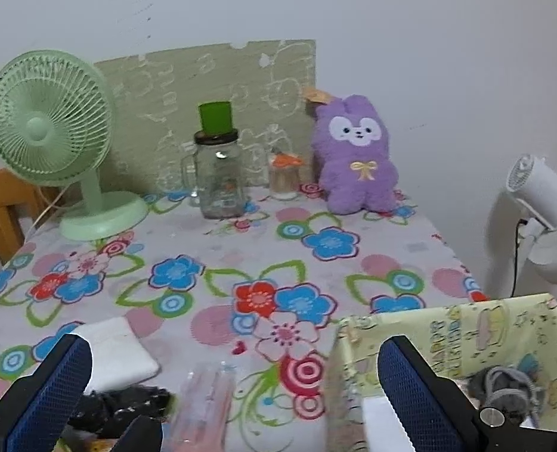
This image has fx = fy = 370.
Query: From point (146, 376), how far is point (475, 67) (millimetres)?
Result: Estimated: 800 mm.
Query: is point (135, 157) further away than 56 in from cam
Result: No.
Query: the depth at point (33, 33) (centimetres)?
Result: The depth is 55 cm.
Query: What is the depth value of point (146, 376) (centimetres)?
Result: Point (146, 376) sits about 31 cm away.
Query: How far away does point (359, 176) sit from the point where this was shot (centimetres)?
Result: Close to 59 cm.
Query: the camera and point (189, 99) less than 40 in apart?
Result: Yes.
